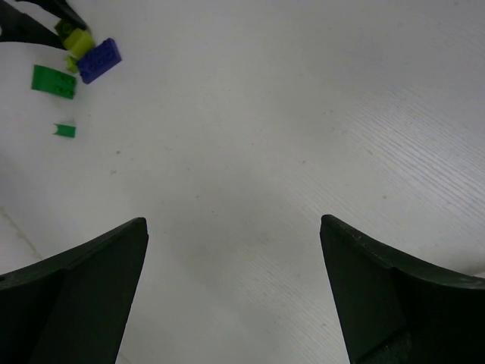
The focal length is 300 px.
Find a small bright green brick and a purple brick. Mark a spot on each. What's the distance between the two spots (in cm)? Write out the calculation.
Small bright green brick: pixel (79, 42), depth ≈ 38.7 cm
Purple brick: pixel (103, 57), depth ≈ 38.8 cm
Gap across the image ≈ 3.6 cm
Depth gap = 38.8 − 38.7 = 0.1 cm
Distance = √(gap across the image² + depth gap²) = √(3.6² + 0.1²) = 3.6 cm
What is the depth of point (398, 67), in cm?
28.9
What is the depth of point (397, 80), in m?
0.29
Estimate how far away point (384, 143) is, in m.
0.29
